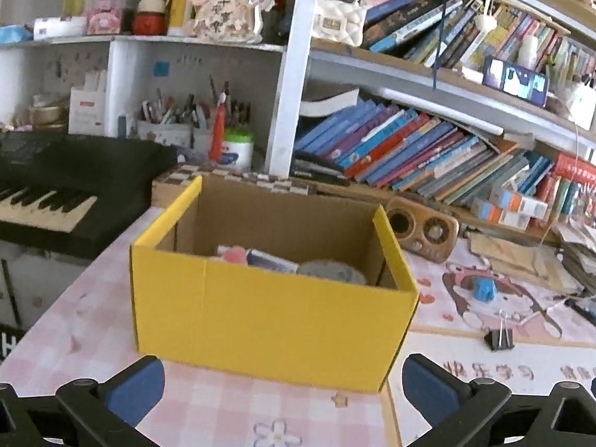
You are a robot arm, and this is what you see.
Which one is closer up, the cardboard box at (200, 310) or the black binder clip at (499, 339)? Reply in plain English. The cardboard box is closer.
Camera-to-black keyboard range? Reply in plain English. The camera is 60.9 cm from the black keyboard.
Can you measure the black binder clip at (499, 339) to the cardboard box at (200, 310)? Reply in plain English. Somewhere around 37.7 cm.
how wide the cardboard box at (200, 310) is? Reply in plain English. Best guess: 23.5 cm.
